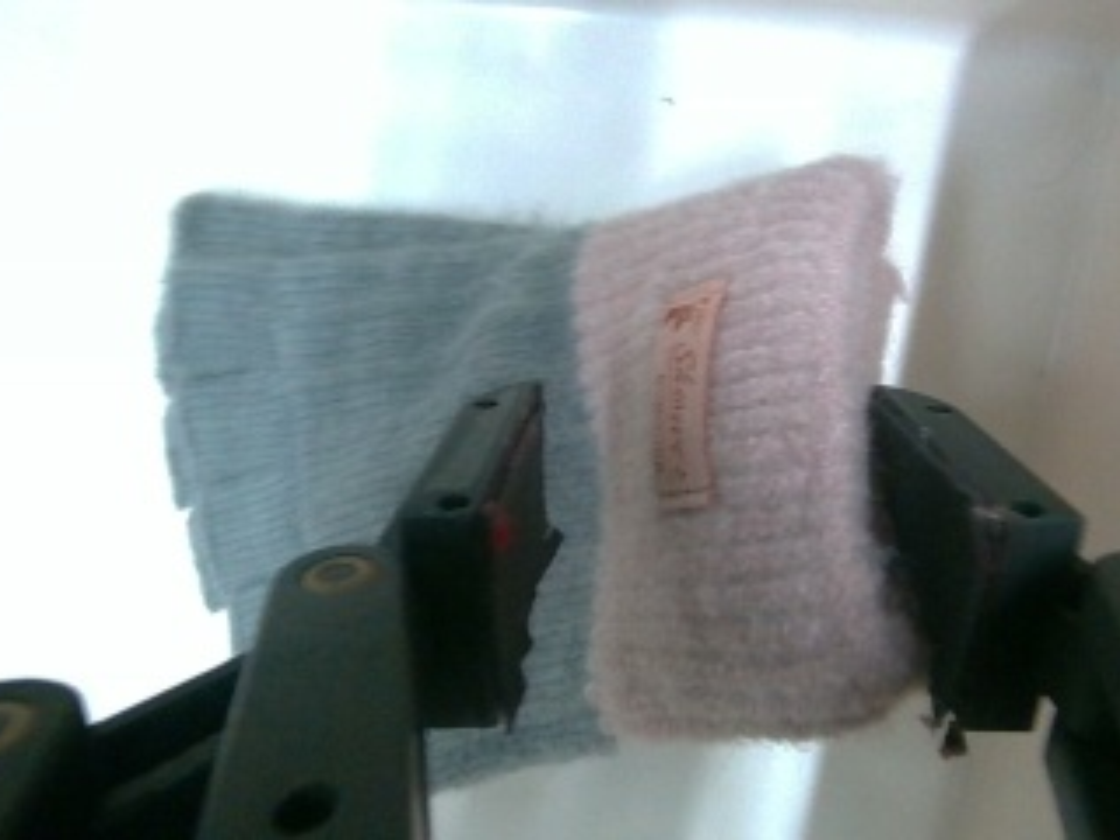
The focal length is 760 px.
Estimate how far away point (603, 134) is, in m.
0.160
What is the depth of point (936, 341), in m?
0.152
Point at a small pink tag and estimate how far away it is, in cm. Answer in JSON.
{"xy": [687, 323], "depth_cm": 10.1}
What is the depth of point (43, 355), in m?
0.187
